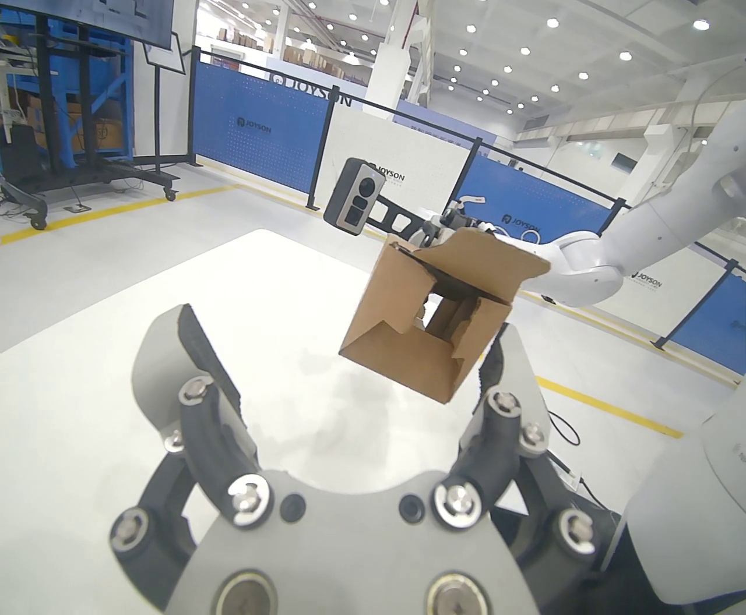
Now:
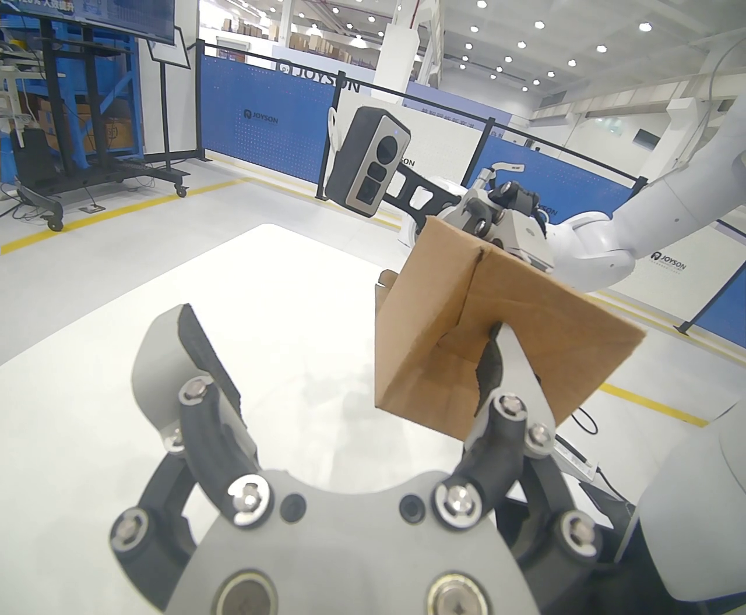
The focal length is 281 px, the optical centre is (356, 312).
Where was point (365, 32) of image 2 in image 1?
[358, 49]
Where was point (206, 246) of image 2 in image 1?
[194, 251]
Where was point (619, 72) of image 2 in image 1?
[600, 98]
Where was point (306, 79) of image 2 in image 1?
[299, 91]
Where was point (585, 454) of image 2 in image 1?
[568, 465]
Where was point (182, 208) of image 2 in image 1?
[171, 212]
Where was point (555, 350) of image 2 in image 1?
moved
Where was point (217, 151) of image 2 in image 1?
[208, 156]
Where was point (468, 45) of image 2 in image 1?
[457, 68]
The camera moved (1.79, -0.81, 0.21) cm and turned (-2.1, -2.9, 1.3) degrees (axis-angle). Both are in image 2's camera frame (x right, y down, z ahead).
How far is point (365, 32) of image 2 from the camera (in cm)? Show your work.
Match in image 1: (358, 49)
Lens distortion: too large to triangulate
Depth by eye ≈ 424.2 cm
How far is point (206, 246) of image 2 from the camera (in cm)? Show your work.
Match in image 1: (194, 251)
Lens distortion: small
Without the rotation = (194, 251) rotated by (2.1, 2.9, -1.3) degrees = (210, 245)
Shift in x = 210 − 206 = 4 px, too small to triangulate
Depth by eye ≈ 175.8 cm
